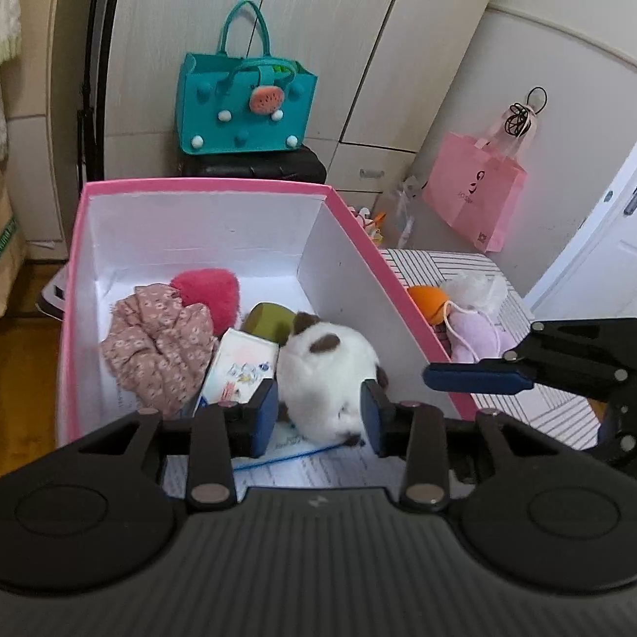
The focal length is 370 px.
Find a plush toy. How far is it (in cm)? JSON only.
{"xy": [330, 378], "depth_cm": 21.6}
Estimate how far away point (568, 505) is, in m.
0.048
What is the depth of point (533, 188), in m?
0.843
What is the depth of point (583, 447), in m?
0.344
